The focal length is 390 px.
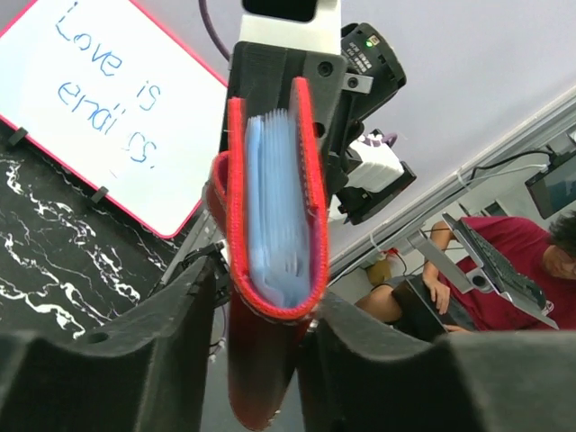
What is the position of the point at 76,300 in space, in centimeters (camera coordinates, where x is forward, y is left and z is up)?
(51.5, 29.5, -11.7)

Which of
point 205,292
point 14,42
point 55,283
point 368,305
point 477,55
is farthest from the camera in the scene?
point 368,305

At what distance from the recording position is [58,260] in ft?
1.743

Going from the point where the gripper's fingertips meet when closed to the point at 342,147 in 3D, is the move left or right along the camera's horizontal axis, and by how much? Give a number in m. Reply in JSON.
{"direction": "right", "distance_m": 0.047}

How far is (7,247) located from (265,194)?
0.539 metres

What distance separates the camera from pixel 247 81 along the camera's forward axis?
0.197 metres

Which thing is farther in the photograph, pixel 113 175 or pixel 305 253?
pixel 113 175

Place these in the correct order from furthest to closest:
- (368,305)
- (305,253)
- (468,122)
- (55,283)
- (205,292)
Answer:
(368,305)
(468,122)
(55,283)
(205,292)
(305,253)

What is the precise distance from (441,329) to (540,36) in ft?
3.102

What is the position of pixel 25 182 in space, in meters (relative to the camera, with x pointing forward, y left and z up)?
(0.567, 0.406, 0.052)

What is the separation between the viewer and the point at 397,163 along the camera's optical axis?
54.8 cm

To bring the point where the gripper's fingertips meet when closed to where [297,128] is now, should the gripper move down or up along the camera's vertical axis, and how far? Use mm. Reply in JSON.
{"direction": "up", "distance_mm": 43}

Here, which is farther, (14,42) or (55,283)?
(14,42)

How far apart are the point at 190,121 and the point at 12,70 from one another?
11.53 inches

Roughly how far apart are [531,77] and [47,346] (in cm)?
83.6

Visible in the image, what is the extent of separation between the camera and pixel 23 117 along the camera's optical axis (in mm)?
591

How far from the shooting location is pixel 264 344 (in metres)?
0.090

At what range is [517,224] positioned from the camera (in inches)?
65.17

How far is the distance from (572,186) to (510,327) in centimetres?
127.8

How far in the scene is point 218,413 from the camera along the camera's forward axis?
57.7 cm

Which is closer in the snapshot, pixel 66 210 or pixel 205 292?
pixel 205 292

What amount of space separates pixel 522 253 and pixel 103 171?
1603 millimetres

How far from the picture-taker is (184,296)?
0.328 feet

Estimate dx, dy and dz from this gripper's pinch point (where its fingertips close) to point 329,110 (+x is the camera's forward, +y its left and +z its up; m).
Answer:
(0.050, -0.036, 0.072)

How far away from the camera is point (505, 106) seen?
72.4 centimetres

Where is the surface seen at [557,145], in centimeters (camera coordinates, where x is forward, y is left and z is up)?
(60.2, -39.5, 10.4)

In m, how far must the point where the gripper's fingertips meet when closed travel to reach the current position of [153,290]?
0.536
